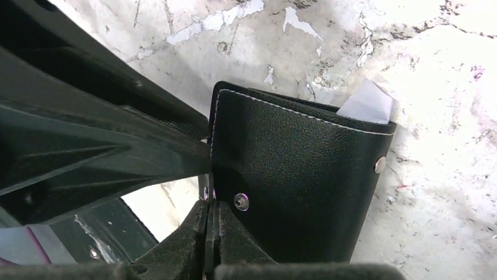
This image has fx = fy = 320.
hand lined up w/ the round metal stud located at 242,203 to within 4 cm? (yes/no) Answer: Yes
